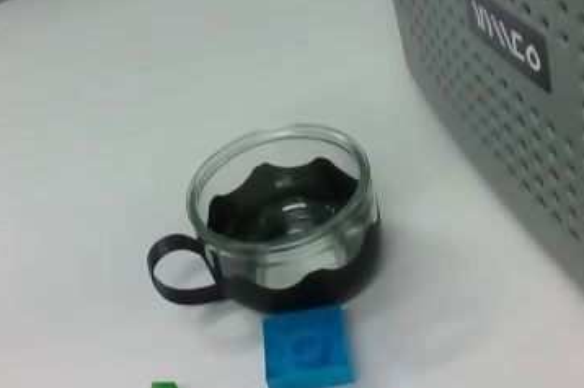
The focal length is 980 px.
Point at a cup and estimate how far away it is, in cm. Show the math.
Location: (281, 207)
Edge pixels: (159, 240), (375, 204)
Span in pixels = sqrt((375 - 159)**2 + (240 - 204)**2) = 219 px
Real span ~ 8.8 cm
Depth = focal length * real span / span in pixels = 980 * 8.8 / 219 = 39.4 cm
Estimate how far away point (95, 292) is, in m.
0.445
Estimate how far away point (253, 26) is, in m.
0.588
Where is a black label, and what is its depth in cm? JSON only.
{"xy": [517, 44], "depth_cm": 32.9}
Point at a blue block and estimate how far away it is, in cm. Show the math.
Location: (307, 343)
Edge pixels: (264, 357), (348, 343)
Span in pixels = sqrt((348 - 264)**2 + (357 - 343)**2) = 85 px
Real span ~ 3.2 cm
Depth = focal length * real span / span in pixels = 980 * 3.2 / 85 = 36.9 cm
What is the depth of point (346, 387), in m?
0.367
